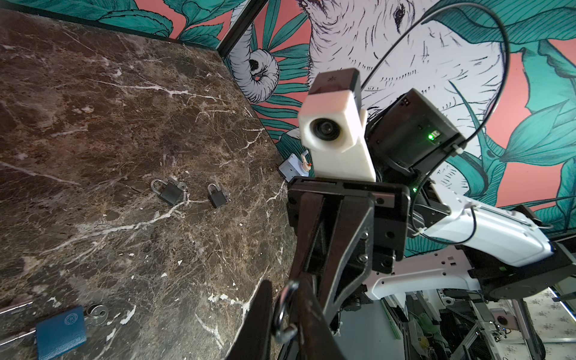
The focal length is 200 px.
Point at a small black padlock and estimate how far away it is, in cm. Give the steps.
Location: (217, 198)
Edges: (209, 184), (221, 205)
Apparent size = √((221 − 209)² + (205 − 184)²) = 24 px
True size ≈ 5.3 cm
Depth = focal length × true size ÷ apparent size = 200 × 5.3 ÷ 24 = 44.2 cm
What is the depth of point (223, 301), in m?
0.359
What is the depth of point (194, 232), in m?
0.374
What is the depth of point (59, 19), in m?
0.357
